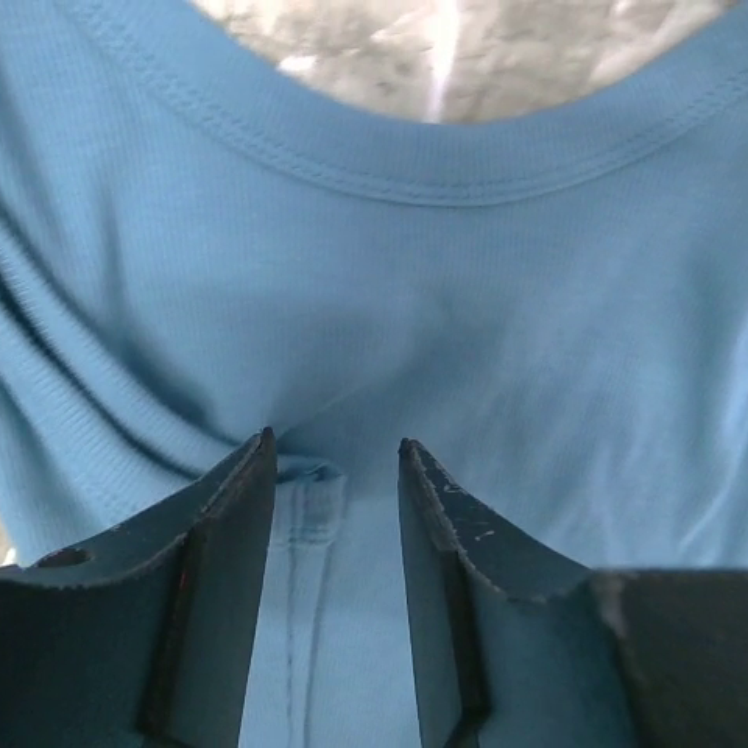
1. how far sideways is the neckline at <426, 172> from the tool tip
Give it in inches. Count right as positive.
+0.8
